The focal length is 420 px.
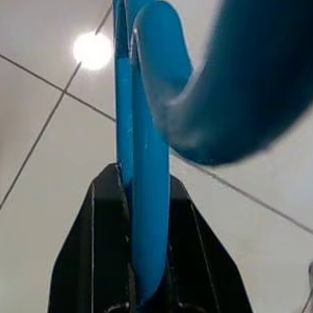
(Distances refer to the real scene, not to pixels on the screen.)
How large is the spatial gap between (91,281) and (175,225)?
0.019 m

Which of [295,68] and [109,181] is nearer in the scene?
[295,68]

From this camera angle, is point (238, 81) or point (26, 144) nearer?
point (238, 81)

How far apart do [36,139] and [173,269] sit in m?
0.604

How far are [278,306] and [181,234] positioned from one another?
0.789m

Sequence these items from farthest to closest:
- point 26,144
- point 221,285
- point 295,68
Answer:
point 26,144, point 221,285, point 295,68

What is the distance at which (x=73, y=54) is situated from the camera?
65.5 centimetres

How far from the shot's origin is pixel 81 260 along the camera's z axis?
0.238 ft

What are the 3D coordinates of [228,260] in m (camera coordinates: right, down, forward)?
(0.012, 0.018, 0.076)

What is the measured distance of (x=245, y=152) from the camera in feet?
0.183

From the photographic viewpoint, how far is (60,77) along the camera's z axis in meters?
0.651

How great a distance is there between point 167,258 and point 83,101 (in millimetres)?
613

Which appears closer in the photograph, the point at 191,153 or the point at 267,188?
the point at 191,153

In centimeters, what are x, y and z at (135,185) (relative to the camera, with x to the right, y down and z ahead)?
(-0.3, 0.5, 6.8)

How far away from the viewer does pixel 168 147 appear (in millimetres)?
67

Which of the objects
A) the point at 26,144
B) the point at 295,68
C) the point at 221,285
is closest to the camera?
the point at 295,68

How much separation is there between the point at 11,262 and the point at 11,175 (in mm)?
137

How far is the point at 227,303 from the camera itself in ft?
0.230

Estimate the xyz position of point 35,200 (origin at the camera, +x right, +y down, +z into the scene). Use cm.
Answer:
(-18.9, 6.9, 64.5)

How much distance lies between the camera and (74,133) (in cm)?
66.2

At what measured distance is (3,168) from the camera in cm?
63.0

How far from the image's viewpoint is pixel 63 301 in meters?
0.067

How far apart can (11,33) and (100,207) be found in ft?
2.033
